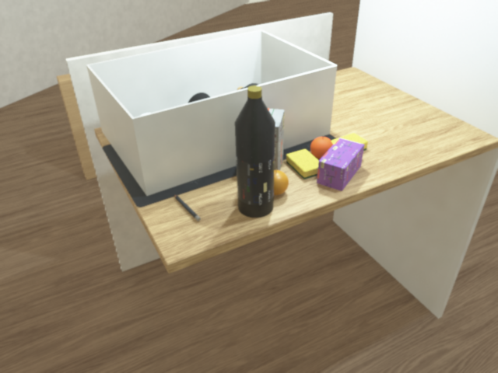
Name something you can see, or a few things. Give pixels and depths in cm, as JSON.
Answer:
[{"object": "sponge", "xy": [303, 163], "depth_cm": 120.4}, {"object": "box", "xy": [340, 164], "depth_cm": 112.0}]

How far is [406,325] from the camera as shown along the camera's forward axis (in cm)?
180.7

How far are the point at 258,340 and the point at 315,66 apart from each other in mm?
1070

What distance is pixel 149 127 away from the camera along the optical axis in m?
1.045

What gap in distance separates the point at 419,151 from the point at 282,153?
409 mm

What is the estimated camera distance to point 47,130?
3182mm

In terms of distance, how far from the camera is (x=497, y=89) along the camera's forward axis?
4.286 ft

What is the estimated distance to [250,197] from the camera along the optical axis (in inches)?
40.58

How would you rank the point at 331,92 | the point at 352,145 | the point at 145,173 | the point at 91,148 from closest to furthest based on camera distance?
the point at 145,173
the point at 352,145
the point at 331,92
the point at 91,148

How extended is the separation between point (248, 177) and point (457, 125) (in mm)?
805

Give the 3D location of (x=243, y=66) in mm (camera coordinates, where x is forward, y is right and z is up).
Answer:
(1568, -21, 423)

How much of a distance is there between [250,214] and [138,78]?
0.627 metres

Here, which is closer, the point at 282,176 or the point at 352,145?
the point at 282,176

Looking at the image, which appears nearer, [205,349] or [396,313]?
[205,349]

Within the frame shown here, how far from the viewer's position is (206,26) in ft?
16.911

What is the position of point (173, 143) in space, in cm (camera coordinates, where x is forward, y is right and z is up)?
(110.3, -18.8, 10.7)

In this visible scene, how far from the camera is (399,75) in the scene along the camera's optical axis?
1.630 meters

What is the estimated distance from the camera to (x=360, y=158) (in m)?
1.206
